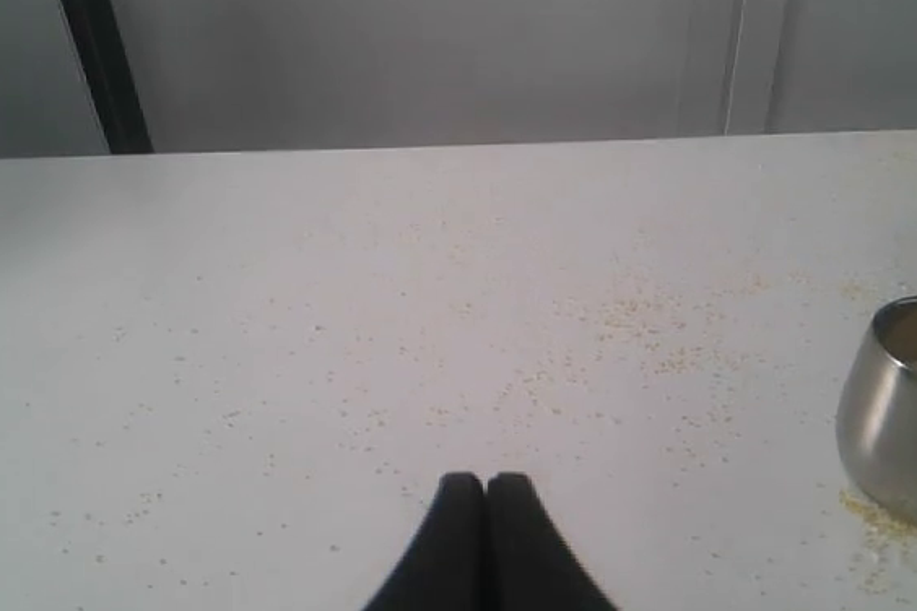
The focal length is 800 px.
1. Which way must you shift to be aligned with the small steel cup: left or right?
right
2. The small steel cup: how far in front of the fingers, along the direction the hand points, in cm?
~17.0cm
